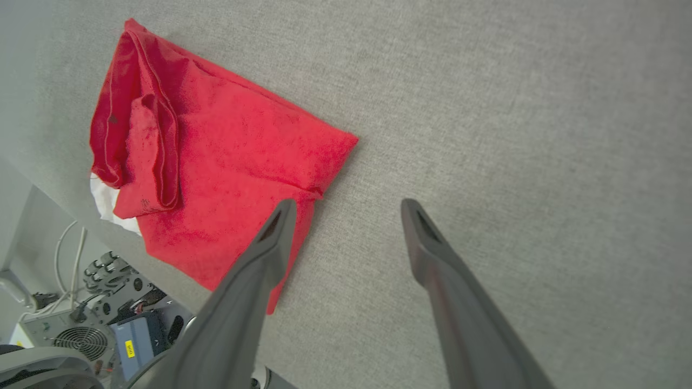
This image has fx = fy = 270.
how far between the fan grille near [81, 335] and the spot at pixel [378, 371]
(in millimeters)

887 mm

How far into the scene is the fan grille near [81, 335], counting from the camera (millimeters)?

654 mm

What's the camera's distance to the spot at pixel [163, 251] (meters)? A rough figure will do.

0.20 m

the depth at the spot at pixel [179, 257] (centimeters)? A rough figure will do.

20 cm

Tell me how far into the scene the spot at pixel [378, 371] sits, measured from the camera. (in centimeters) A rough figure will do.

19 cm

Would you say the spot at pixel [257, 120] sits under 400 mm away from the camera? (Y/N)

Y

